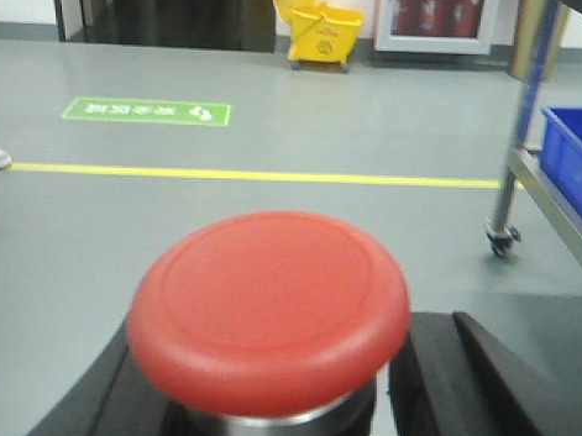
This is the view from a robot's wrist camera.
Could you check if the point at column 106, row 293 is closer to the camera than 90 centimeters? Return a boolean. false
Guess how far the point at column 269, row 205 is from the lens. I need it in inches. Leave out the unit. 88.1
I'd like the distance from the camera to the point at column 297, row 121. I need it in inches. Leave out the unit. 115.5
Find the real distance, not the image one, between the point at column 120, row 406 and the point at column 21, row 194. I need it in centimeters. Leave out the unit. 235.2
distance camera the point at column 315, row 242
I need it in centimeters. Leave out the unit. 9.3
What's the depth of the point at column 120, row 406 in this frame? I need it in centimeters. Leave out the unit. 8.7
